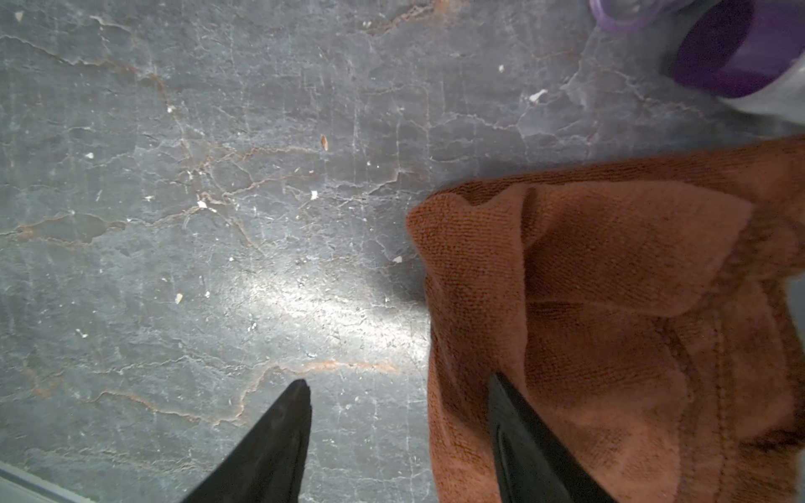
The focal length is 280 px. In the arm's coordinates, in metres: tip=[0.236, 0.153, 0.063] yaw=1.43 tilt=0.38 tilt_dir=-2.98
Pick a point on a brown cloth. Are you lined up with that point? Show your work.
Brown cloth: pixel (605, 285)
Where the gripper would land: (411, 338)
Gap right in the picture ≈ 0.068 m
Gap up in the picture ≈ 0.039 m
Picture right, in the arm's axes = (cos(yaw), sin(yaw)) = (cos(1.43), sin(1.43)) = (0.140, 0.990)
Picture up, in the arm's axes = (-sin(yaw), cos(yaw)) = (-0.990, 0.140)
Move = gap right × picture right + gap up × picture up = 0.068 × (0.140, 0.990) + 0.039 × (-0.990, 0.140) = (-0.029, 0.073) m
Target = tip + move = (0.236, 0.153) + (-0.029, 0.073) = (0.207, 0.226) m
Distance to move = √((-0.029)² + 0.073²) = 0.079 m
Lined up (within 0.02 m)? 0.079 ≥ 0.02, so no
